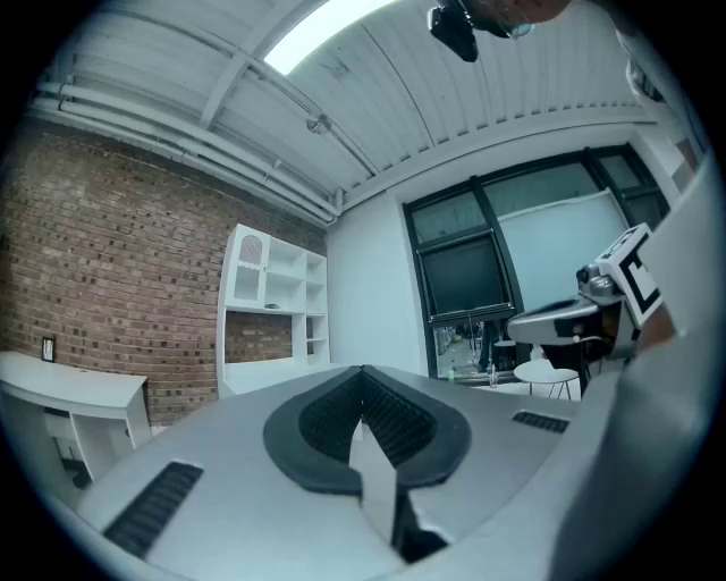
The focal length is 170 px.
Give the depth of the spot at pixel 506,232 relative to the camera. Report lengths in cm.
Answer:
143.0 cm, roughly.
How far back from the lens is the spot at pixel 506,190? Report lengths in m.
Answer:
That's 1.456 m.
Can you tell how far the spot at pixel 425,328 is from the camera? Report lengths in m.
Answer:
The spot at pixel 425,328 sits about 1.674 m away.
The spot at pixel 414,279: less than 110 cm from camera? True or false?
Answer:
False.
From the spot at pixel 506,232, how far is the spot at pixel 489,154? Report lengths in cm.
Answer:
~87.5 cm
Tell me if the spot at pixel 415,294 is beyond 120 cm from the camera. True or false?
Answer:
True.
